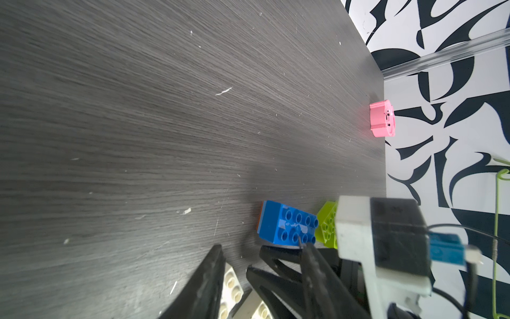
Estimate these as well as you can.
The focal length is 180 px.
What's the camera's distance to the lime-green brick at (328, 225)?
[A] 288 mm [B] 511 mm [C] 907 mm
Answer: A
how long the blue brick at (288, 226) is?
[A] 65 mm [B] 132 mm
Answer: A
